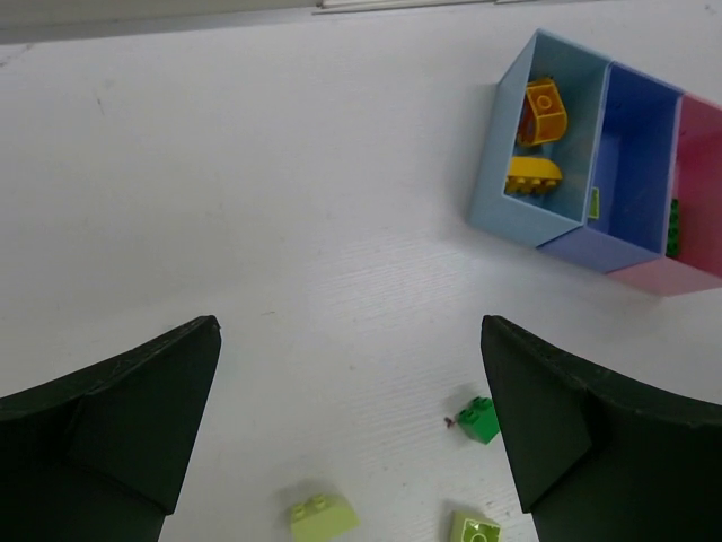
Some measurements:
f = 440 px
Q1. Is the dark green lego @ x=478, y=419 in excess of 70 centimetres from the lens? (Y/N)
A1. N

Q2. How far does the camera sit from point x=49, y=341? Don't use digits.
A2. thirty-three centimetres

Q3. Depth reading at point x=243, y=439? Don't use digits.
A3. thirty-four centimetres

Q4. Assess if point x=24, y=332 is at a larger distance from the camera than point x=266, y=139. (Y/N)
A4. N

